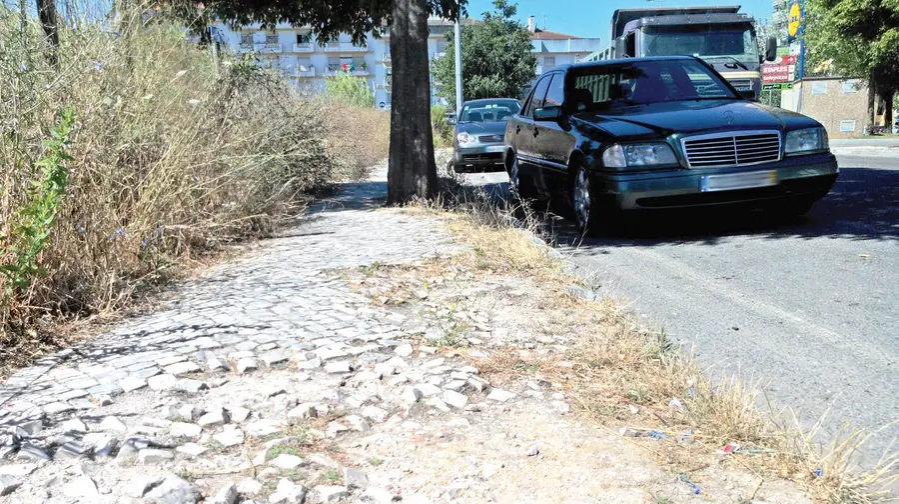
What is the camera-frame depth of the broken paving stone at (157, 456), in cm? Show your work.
Edges: (137, 457), (173, 454)
Physical size across the line of sight ≈ 11.7 cm
Size in the image = √((173 - 137)² + (457 - 454)²) = 36 px
Focal length ≈ 840 px
Distance from the camera = focal length · physical size / size in the image = 840 · 11.7 / 36 = 273.0 cm
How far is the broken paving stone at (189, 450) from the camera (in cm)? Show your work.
Edges: (175, 449), (207, 449)
Physical size across the line of sight ≈ 11.0 cm
Size in the image = 207 - 175 = 32 px
Distance from the camera = focal length · physical size / size in the image = 840 · 11.0 / 32 = 288.8 cm
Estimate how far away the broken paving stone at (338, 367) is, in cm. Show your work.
Edges: (324, 367), (351, 366)
Physical size across the line of sight ≈ 12.1 cm
Size in the image = √((351 - 324)² + (367 - 366)²) = 27 px
Distance from the camera = focal length · physical size / size in the image = 840 · 12.1 / 27 = 376.4 cm
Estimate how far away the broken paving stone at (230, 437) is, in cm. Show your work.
Edges: (213, 436), (244, 436)
Physical size across the line of sight ≈ 10.9 cm
Size in the image = 244 - 213 = 31 px
Distance from the camera = focal length · physical size / size in the image = 840 · 10.9 / 31 = 295.4 cm
